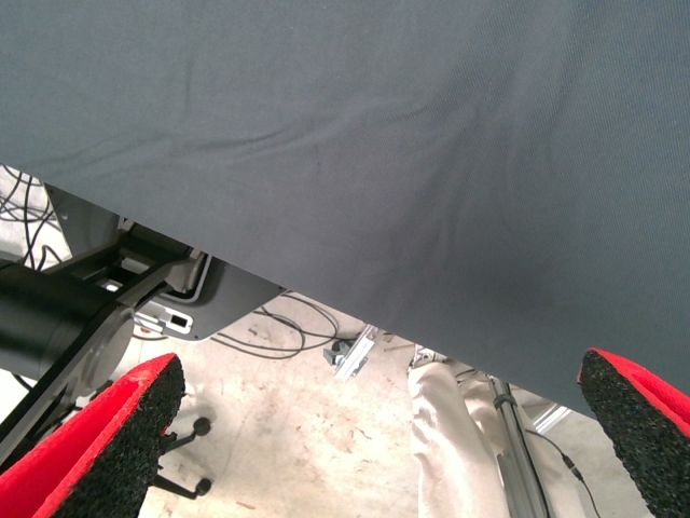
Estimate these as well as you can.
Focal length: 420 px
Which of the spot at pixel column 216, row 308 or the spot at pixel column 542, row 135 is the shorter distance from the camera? the spot at pixel column 542, row 135
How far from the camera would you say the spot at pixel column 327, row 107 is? approx. 21.7 cm
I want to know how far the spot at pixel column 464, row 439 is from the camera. approx. 105.6 cm
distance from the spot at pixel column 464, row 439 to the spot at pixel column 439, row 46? approx. 104.9 cm
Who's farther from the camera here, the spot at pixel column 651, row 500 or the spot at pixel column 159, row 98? the spot at pixel column 159, row 98
